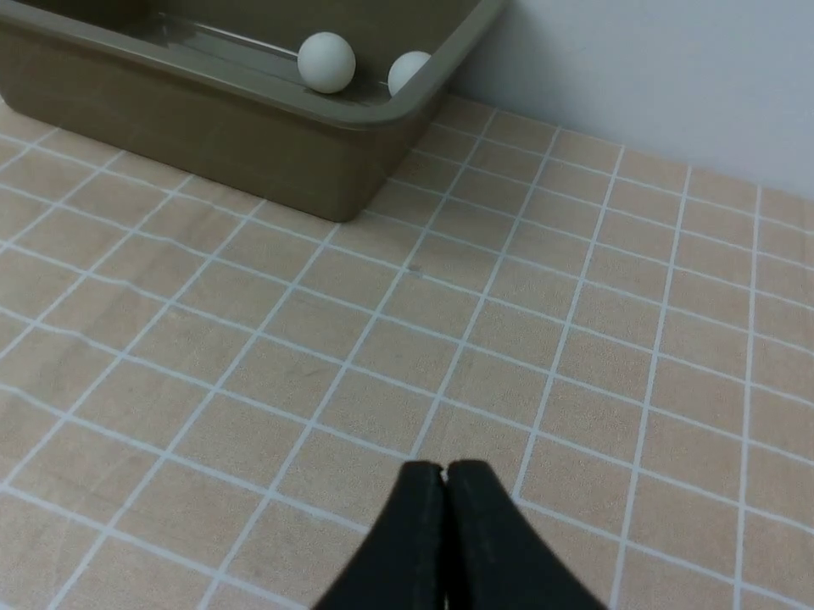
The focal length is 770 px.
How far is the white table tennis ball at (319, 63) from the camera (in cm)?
54.0
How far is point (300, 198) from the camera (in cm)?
44.1
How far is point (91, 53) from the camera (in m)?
0.406
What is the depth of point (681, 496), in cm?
34.4
